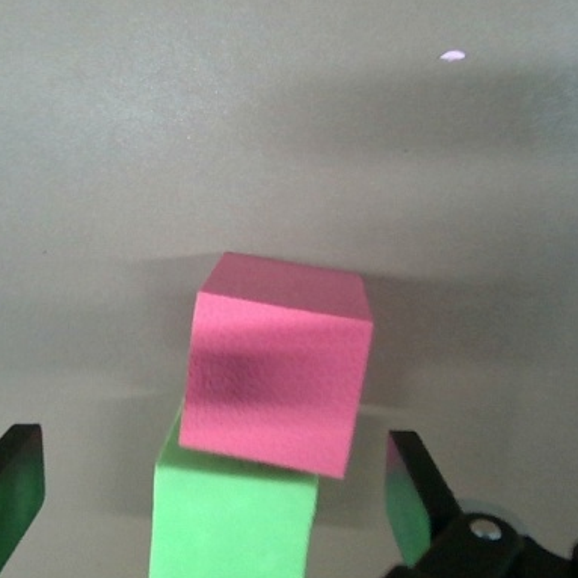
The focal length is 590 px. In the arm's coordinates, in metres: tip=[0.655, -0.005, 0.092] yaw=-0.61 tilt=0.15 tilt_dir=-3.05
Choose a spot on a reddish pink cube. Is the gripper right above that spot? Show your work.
Reddish pink cube: pixel (279, 359)
Going straight down, the gripper lands at: (236, 394)
Offset right in the image ≈ 0.016 m
Offset up in the image ≈ 0.014 m
Image right, in the arm's axes = (cos(yaw), sin(yaw)) = (cos(-0.61), sin(-0.61)) = (0.820, -0.573)
Image up, in the arm's axes = (-sin(yaw), cos(yaw)) = (0.573, 0.820)
Move = offset right * image right + offset up * image up = 0.016 * (0.820, -0.573) + 0.014 * (0.573, 0.820) = (0.021, 0.002) m
Target = tip + move = (0.655, -0.005) + (0.021, 0.002) = (0.676, -0.003) m
Distance to move = sqrt(0.021^2 + 0.002^2) = 0.021 m
Lined up (within 0.02 m)? 0.021 >= 0.02, so no
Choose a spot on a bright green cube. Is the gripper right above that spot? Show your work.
Bright green cube: pixel (230, 527)
Going straight down, the gripper lands at: (236, 394)
Offset right in the image ≈ -0.004 m
Offset up in the image ≈ -0.054 m
Image right, in the arm's axes = (cos(yaw), sin(yaw)) = (cos(-0.61), sin(-0.61)) = (0.820, -0.573)
Image up, in the arm's axes = (-sin(yaw), cos(yaw)) = (0.573, 0.820)
Move = offset right * image right + offset up * image up = -0.004 * (0.820, -0.573) + (-0.054) * (0.573, 0.820) = (-0.034, -0.042) m
Target = tip + move = (0.655, -0.005) + (-0.034, -0.042) = (0.621, -0.047) m
Distance to move = sqrt((-0.034)^2 + (-0.042)^2) = 0.054 m
Lined up (within 0.02 m)? 0.054 >= 0.02, so no
